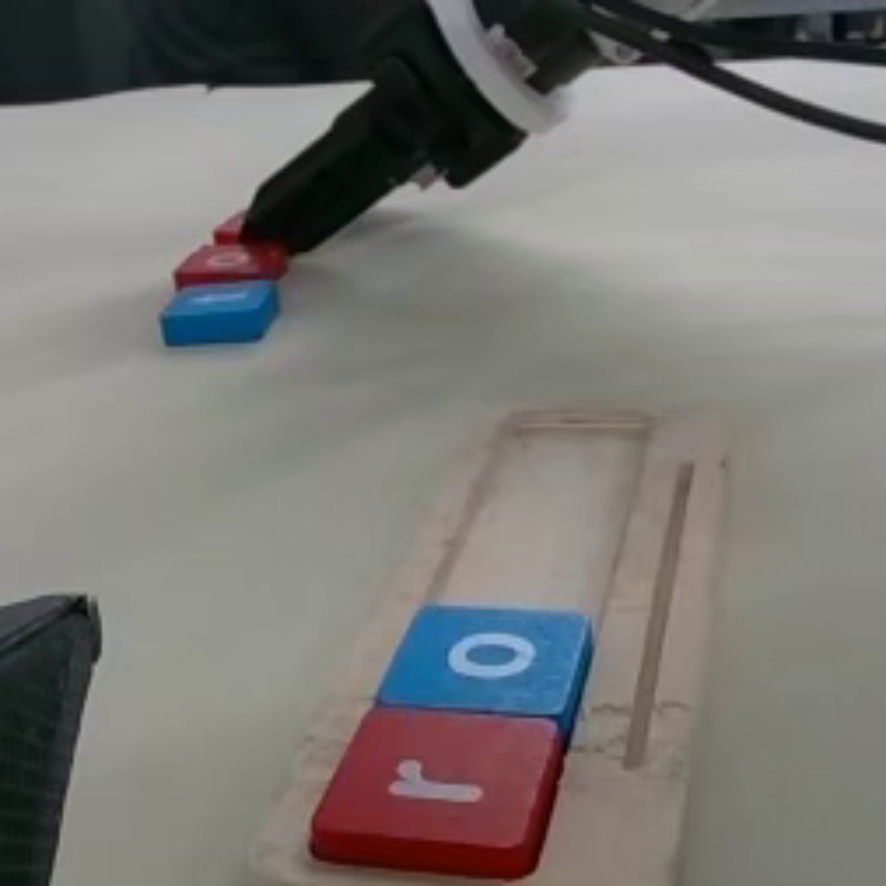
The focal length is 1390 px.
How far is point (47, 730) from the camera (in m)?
0.092
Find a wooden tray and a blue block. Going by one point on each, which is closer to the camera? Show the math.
Wooden tray: at (586, 509), depth ≈ 29.0 cm
Blue block: at (516, 663), depth ≈ 22.3 cm
Comparison: 22.3 < 29.0
Closer: blue block
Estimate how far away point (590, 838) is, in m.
0.196
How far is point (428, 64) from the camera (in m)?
0.397
